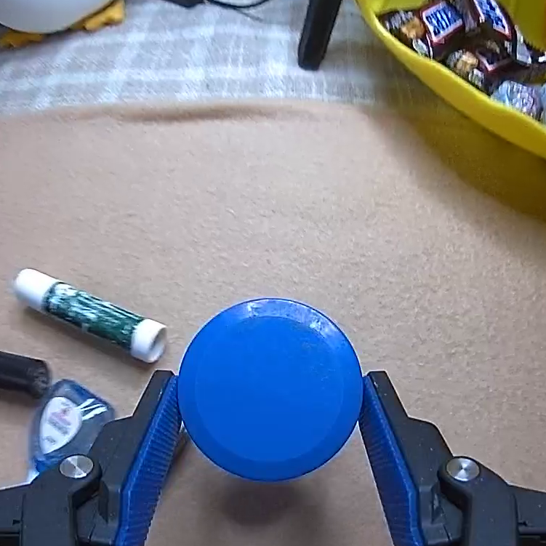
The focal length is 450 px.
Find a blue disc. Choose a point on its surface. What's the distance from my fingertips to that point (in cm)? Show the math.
Where the fingertips would meet: at (271, 389), depth ≈ 12.9 cm
Blue disc: at (267, 379), depth ≈ 11.0 cm
Ahead = object depth - fingertip depth = 11.0 - 12.9 = -1.9 cm
Right of the fingertips ≈ -0.1 cm
Down from the fingertips ≈ -0.8 cm
Distance = √(ahead² + right² + down²) = √((-1.9)² + (-0.1)² + (-0.8)²) = 2.1 cm
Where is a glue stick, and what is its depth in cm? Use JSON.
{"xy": [142, 336], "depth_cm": 15.9}
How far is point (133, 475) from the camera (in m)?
0.077
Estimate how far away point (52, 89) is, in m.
0.246
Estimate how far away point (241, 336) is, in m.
0.114
